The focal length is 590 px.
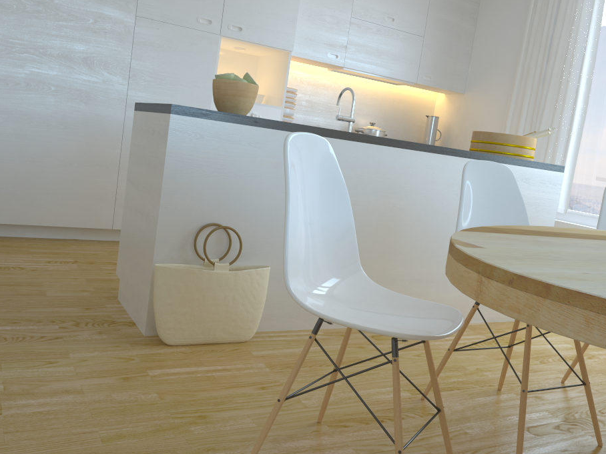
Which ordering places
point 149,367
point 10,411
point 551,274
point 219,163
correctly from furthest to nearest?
point 219,163 → point 149,367 → point 10,411 → point 551,274

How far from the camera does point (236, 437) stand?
1.74 meters

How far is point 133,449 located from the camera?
1.60 meters

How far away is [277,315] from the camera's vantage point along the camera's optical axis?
8.95 feet

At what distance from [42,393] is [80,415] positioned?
18cm

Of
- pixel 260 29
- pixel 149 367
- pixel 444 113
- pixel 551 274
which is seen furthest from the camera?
pixel 444 113

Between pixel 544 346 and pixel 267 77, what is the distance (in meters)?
2.93

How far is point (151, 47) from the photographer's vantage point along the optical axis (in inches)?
156

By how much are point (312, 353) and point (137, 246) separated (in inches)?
35.2

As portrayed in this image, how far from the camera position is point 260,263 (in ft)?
8.63

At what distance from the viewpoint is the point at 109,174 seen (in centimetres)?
399

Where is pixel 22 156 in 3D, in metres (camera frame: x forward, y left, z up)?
(3.70, 1.77, 0.45)

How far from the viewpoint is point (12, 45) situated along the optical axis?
140 inches

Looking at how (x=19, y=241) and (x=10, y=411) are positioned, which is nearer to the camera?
(x=10, y=411)

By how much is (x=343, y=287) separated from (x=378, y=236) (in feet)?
4.08

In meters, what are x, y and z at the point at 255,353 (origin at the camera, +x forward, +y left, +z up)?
(2.42, 0.19, -0.51)

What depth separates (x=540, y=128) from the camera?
15.5ft

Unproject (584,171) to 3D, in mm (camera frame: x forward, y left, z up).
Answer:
(4630, -2202, 435)

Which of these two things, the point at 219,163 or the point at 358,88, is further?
the point at 358,88

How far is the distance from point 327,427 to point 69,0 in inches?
123

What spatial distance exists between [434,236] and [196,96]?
6.72ft

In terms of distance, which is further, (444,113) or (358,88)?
(444,113)

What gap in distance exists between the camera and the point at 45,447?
1.55 m
